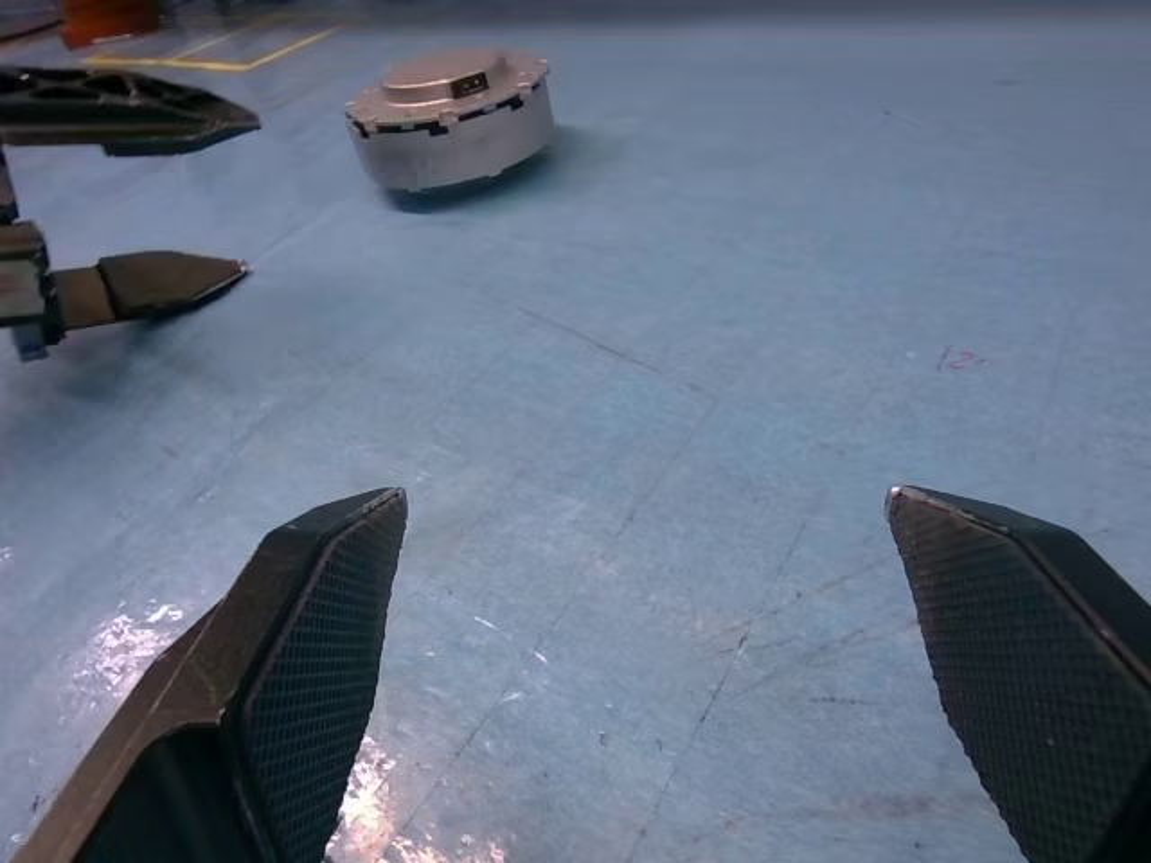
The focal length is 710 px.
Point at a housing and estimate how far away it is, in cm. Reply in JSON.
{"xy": [450, 124], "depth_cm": 29.8}
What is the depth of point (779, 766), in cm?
12.7
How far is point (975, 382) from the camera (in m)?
0.188
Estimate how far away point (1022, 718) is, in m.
0.073
